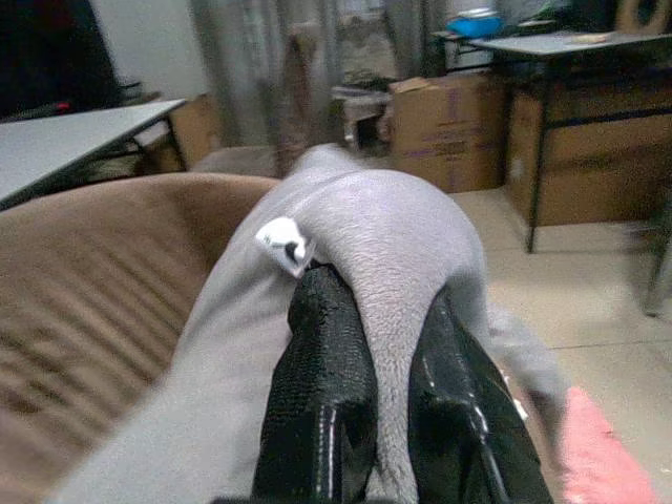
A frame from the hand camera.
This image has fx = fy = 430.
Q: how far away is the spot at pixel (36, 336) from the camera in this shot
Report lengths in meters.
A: Somewhere near 0.482 m.
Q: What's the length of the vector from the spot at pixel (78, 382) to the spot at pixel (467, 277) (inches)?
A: Just about 20.9 in.
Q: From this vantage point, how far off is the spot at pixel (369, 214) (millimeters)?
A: That's 85 mm.
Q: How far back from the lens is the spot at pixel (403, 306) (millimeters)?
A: Roughly 68 mm.
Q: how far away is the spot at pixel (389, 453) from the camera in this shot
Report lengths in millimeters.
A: Maybe 62 mm.
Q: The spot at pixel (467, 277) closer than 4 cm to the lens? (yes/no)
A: no
